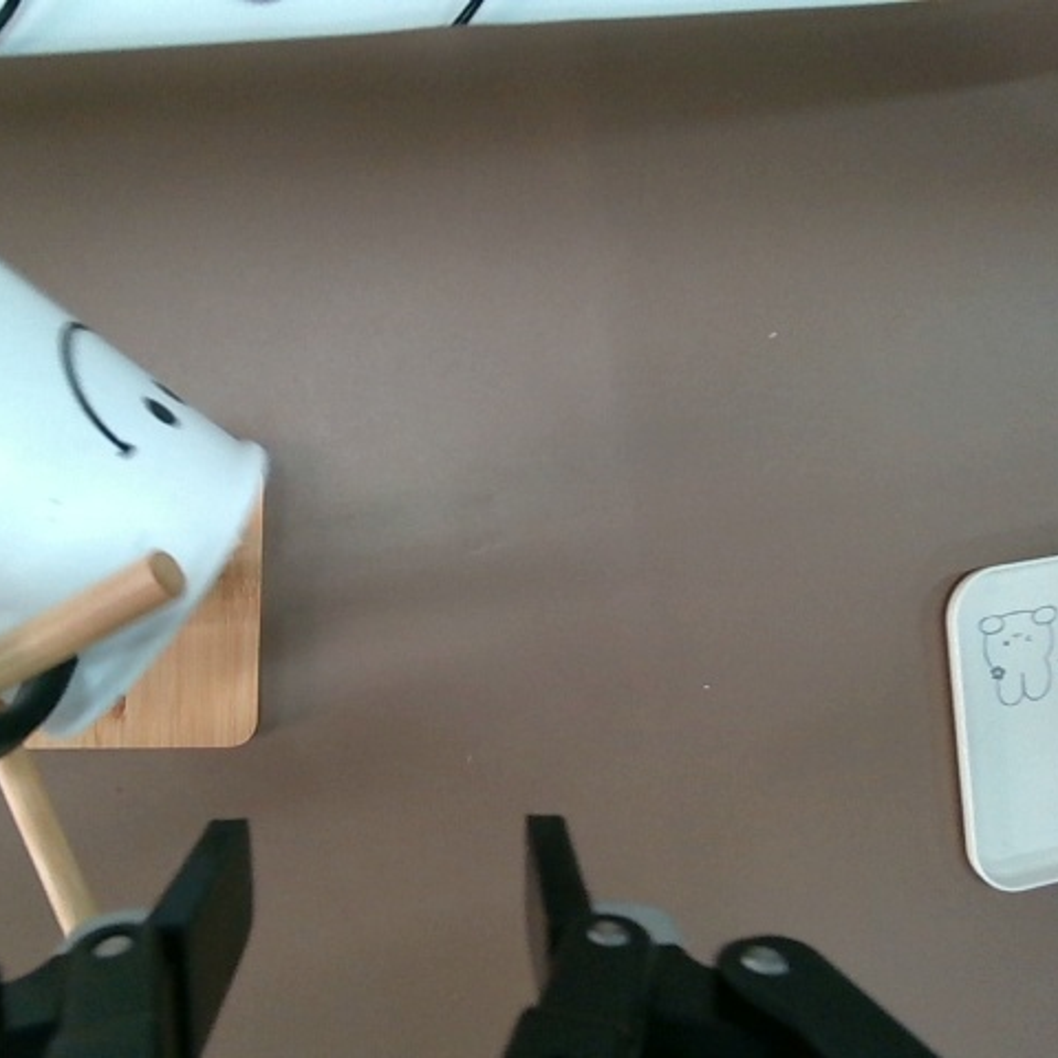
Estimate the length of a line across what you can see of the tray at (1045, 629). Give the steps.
Real span: about 22.0 cm
Opposite edges: (1043, 558), (1043, 884)
Span in pixels = 884 - 558 = 326 px
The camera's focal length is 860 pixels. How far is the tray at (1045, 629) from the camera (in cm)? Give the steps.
Depth = focal length * real span / span in pixels = 860 * 22.0 / 326 = 58.0 cm
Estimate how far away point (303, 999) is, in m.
0.490
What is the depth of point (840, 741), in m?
0.544
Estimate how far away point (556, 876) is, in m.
0.133
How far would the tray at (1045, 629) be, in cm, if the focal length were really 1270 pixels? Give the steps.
Depth = focal length * real span / span in pixels = 1270 * 22.0 / 326 = 85.7 cm
